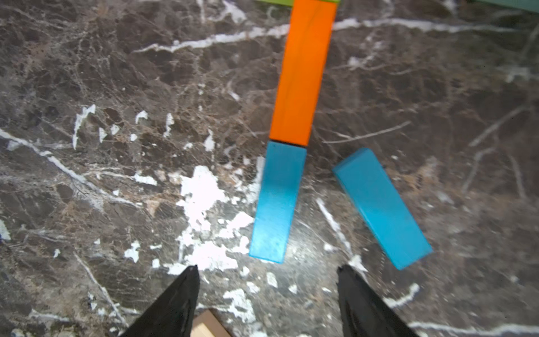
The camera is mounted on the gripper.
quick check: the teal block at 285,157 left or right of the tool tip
Right

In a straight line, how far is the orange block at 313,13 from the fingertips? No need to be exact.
6 in

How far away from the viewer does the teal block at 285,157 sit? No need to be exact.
5 in

